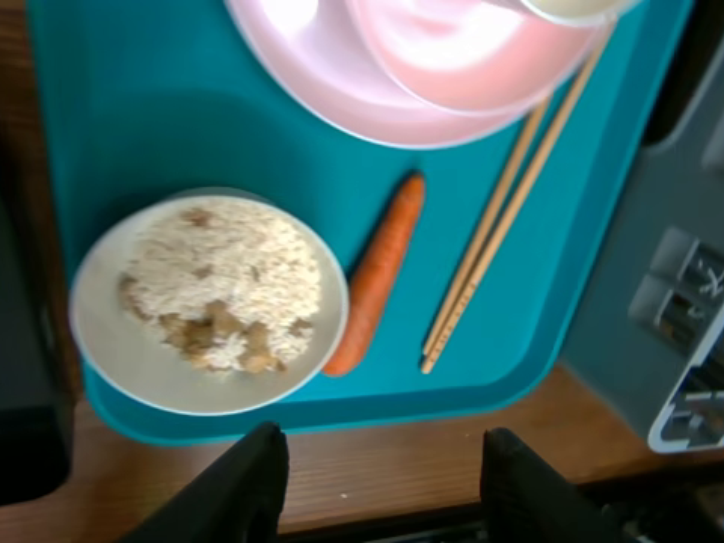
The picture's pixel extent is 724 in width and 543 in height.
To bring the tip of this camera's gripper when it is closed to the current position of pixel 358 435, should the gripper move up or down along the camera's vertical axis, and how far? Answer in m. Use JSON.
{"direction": "down", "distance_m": 0.086}

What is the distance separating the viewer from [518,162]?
278 mm

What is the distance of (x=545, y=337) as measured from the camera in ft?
1.144

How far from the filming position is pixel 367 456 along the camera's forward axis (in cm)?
37.4

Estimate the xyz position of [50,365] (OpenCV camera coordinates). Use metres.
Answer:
(-0.155, 0.047, 0.251)

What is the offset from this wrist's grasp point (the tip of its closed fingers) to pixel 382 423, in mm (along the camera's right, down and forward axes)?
(11, 70, 240)

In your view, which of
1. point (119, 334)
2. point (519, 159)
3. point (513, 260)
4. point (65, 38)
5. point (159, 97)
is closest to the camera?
point (65, 38)

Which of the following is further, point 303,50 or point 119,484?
point 119,484

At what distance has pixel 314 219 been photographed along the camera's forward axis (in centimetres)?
26.8

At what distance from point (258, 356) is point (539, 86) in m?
0.185

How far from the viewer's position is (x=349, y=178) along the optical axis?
0.860 ft

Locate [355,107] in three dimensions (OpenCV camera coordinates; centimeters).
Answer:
(-0.3, -7.8, 23.3)

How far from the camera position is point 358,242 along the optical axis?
281 millimetres

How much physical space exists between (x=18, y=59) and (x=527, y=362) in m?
0.344

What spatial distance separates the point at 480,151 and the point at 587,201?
87 mm

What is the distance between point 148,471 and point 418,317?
0.204m

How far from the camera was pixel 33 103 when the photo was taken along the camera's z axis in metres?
0.213

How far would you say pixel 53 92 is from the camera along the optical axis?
0.201 metres

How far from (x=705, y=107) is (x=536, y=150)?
3.53 inches

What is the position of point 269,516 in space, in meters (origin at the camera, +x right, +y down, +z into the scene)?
(-0.016, 0.042, 0.084)

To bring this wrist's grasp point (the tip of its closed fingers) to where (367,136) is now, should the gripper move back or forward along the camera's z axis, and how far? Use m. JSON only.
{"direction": "forward", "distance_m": 0.136}

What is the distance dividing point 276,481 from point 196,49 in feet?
0.636

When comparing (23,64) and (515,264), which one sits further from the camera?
(515,264)

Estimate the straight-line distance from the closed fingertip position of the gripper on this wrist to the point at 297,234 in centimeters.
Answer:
17.1

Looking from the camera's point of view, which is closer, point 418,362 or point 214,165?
point 214,165

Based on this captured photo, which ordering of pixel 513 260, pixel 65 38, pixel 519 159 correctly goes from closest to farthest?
pixel 65 38 < pixel 519 159 < pixel 513 260

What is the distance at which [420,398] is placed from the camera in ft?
1.144
